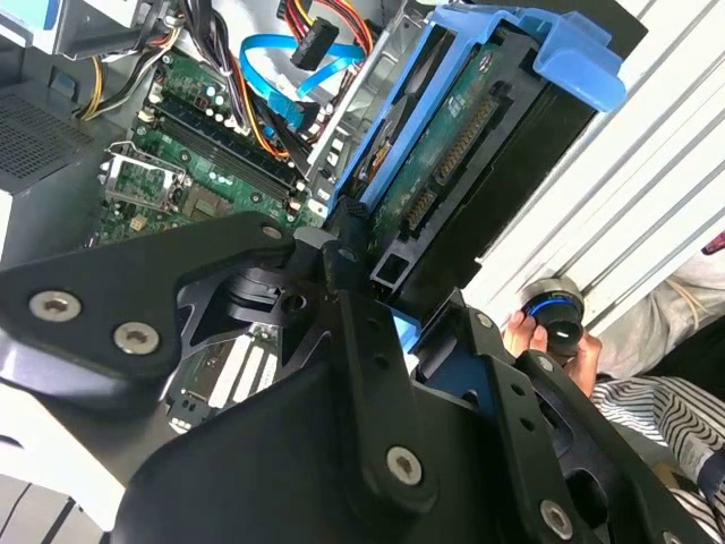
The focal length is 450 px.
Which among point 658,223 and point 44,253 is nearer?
point 44,253

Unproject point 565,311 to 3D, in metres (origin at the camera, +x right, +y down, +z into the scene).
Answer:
(0.211, 0.042, 0.460)

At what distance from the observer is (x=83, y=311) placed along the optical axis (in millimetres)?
66

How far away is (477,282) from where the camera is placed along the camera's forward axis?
1.637ft

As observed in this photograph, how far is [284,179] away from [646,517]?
0.37 meters

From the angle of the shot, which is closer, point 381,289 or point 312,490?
point 312,490

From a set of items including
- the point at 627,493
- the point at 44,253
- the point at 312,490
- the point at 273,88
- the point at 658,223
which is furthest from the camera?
the point at 658,223

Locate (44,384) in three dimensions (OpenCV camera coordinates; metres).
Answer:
(-0.043, 0.016, 0.061)

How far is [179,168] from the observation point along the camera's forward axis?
422 mm

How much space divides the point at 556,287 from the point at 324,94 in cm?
30.8

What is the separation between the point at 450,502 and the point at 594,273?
0.48m

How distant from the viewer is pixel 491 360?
0.10m

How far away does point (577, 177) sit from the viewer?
0.43 meters

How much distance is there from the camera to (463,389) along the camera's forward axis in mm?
103

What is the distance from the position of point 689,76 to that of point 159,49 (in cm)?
44.0

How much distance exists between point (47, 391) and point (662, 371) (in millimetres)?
950

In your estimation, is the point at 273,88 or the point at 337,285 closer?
the point at 337,285

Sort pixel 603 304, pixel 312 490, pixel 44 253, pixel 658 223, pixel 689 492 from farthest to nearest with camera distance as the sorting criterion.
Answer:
pixel 689 492
pixel 603 304
pixel 658 223
pixel 44 253
pixel 312 490

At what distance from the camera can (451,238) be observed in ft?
0.41

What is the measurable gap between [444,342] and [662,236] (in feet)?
1.42

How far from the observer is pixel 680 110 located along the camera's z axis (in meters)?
0.39

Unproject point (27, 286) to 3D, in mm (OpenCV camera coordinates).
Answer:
(-49, 2, 65)

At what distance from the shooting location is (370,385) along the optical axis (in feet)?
0.24
